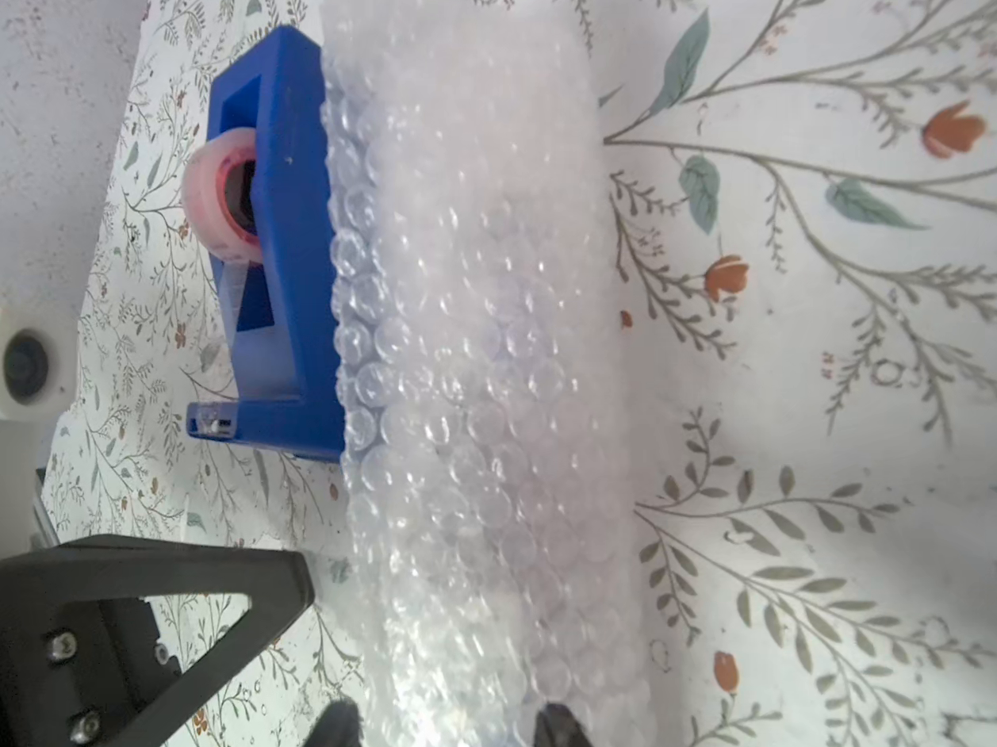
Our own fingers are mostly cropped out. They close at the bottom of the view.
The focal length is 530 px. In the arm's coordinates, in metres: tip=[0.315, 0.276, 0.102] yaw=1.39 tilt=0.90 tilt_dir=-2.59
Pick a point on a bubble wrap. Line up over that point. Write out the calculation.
Bubble wrap: pixel (491, 613)
Spot straight below the gripper: (553, 690)
Offset right in the image ≈ -0.011 m
Offset up in the image ≈ 0.016 m
Image right, in the arm's axes = (cos(yaw), sin(yaw)) = (cos(1.39), sin(1.39)) = (0.180, 0.984)
Image up, in the arm's axes = (-sin(yaw), cos(yaw)) = (-0.984, 0.180)
Move = offset right * image right + offset up * image up = -0.011 * (0.180, 0.984) + 0.016 * (-0.984, 0.180) = (-0.018, -0.008) m
Goal = tip + move = (0.315, 0.276) + (-0.018, -0.008) = (0.297, 0.268) m
Distance to move = sqrt((-0.018)^2 + (-0.008)^2) = 0.01970 m
Lined up before the move (within 0.02 m)? 0.01970 < 0.02, so yes
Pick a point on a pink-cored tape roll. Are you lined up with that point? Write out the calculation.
Pink-cored tape roll: pixel (227, 151)
Spot straight below the gripper: (553, 690)
Offset right in the image ≈ -0.114 m
Offset up in the image ≈ 0.162 m
Image right, in the arm's axes = (cos(yaw), sin(yaw)) = (cos(1.39), sin(1.39)) = (0.180, 0.984)
Image up, in the arm's axes = (-sin(yaw), cos(yaw)) = (-0.984, 0.180)
Move = offset right * image right + offset up * image up = -0.114 * (0.180, 0.984) + 0.162 * (-0.984, 0.180) = (-0.180, -0.083) m
Goal = tip + move = (0.315, 0.276) + (-0.180, -0.083) = (0.135, 0.193) m
Distance to move = sqrt((-0.180)^2 + (-0.083)^2) = 0.198 m
Lined up (within 0.02 m)? 0.198 >= 0.02, so no
